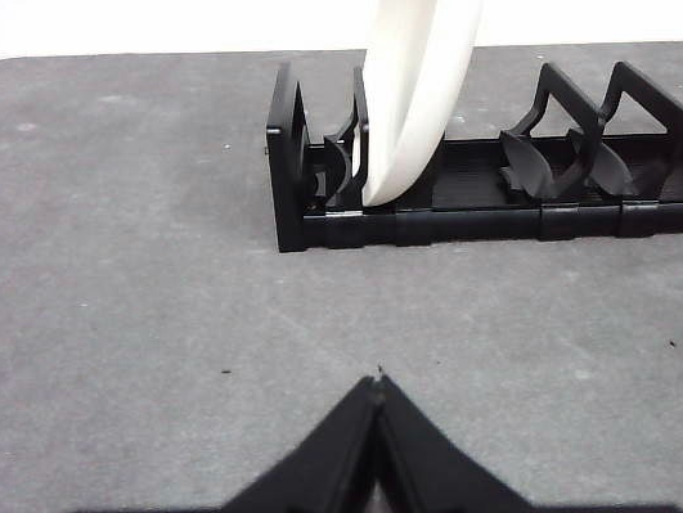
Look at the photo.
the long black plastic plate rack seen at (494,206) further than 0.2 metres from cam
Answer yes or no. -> Yes
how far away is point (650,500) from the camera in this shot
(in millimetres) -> Around 213 millimetres
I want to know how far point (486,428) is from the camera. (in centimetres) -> Around 24.3 centimetres
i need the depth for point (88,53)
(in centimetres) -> Around 68.6 centimetres
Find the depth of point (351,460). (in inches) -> Around 3.5 inches
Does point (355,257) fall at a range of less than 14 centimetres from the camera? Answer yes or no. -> No
